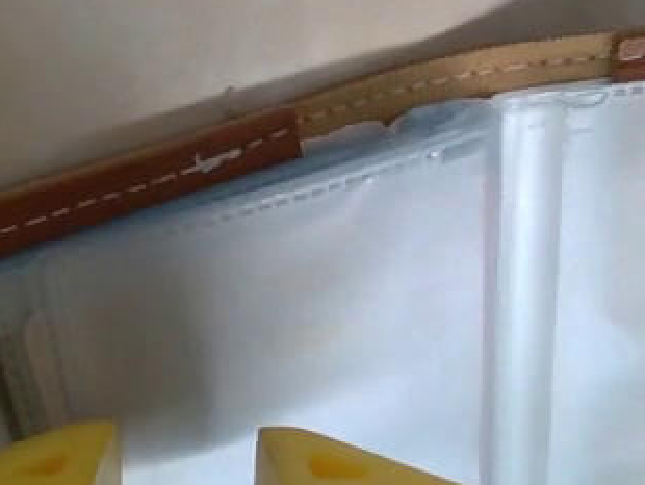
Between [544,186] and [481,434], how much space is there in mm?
41

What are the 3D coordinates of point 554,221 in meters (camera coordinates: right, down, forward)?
(0.033, -0.003, 0.125)

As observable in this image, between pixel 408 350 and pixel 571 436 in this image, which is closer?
pixel 408 350

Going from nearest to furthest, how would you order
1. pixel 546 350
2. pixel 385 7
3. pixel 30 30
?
pixel 30 30 → pixel 385 7 → pixel 546 350

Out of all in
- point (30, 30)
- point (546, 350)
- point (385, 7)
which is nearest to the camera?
point (30, 30)

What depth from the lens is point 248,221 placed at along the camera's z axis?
0.095m

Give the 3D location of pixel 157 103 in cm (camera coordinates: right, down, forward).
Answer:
(-1.9, -1.6, 9.0)

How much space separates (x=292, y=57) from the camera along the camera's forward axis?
97 mm

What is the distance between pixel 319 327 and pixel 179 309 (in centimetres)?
2.0

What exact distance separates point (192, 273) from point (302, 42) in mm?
30

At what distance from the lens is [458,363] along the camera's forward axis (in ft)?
0.409

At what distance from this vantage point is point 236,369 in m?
0.104

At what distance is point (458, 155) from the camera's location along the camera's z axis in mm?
107

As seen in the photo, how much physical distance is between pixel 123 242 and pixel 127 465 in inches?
1.29

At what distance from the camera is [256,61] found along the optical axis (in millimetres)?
94

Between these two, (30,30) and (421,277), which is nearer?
(30,30)

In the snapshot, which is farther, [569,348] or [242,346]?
[569,348]

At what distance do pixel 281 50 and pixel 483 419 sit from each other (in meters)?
0.069

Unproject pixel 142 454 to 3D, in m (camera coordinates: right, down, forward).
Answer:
(-0.023, 0.027, 0.104)

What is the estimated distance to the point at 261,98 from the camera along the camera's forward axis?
0.097 meters

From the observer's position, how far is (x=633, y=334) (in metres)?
0.144

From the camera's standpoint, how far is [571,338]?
0.447 ft
